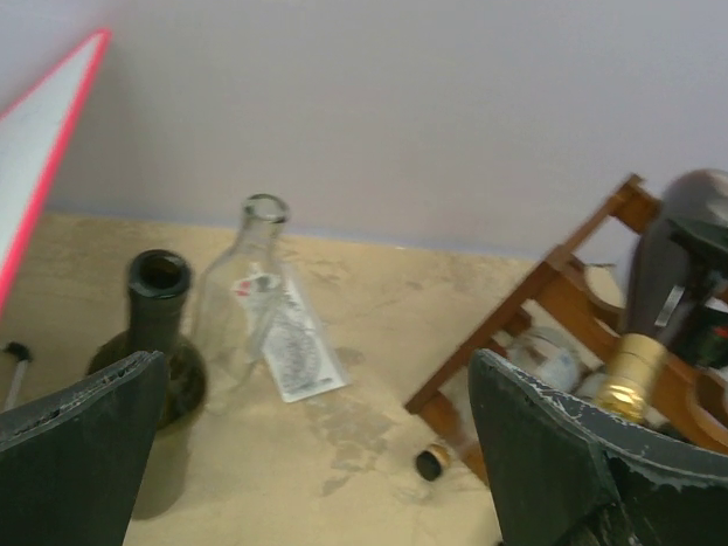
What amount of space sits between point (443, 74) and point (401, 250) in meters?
0.274

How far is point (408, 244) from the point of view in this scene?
748mm

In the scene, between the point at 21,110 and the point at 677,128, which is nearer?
the point at 21,110

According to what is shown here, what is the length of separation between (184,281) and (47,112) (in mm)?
232

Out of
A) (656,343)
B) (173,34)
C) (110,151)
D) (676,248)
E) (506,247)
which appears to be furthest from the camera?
(506,247)

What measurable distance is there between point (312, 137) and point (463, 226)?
0.279 metres

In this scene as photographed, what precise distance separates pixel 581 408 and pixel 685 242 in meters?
0.370

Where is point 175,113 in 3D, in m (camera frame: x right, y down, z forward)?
(-0.193, -0.163, 0.506)

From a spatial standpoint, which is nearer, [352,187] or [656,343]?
[656,343]

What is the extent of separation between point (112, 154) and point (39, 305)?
0.176 meters

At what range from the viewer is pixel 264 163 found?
1.900ft

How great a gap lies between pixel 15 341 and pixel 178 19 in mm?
334

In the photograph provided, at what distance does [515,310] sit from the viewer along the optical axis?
1.388 feet

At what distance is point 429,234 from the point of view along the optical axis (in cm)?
73.8

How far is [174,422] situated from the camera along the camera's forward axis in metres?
0.292

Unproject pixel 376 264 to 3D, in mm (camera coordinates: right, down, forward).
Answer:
(17, -11, 702)

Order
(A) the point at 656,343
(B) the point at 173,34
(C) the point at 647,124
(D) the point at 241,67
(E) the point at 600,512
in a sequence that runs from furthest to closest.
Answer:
(C) the point at 647,124 > (D) the point at 241,67 > (B) the point at 173,34 > (A) the point at 656,343 > (E) the point at 600,512

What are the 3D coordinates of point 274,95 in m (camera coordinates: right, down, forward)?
(-0.092, -0.182, 0.511)

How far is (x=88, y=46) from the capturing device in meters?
0.404

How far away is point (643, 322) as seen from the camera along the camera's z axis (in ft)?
1.171

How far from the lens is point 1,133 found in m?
0.415

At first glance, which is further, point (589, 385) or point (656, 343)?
point (589, 385)

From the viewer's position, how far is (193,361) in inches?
11.77
